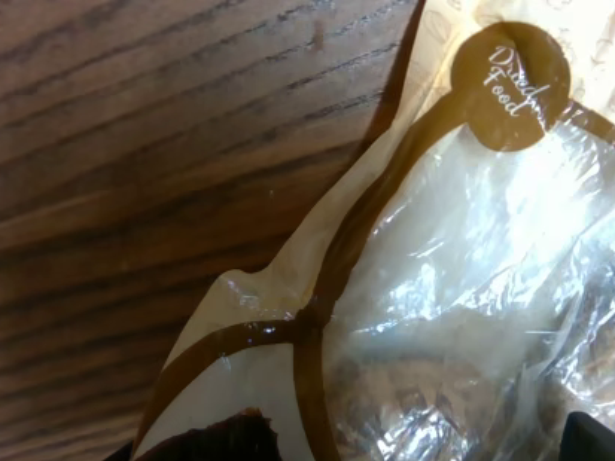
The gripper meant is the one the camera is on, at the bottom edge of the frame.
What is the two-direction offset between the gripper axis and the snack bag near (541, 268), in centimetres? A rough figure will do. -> Move the gripper 4cm to the right and 3cm up.
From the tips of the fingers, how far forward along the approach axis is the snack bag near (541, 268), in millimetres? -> Something like 19mm.
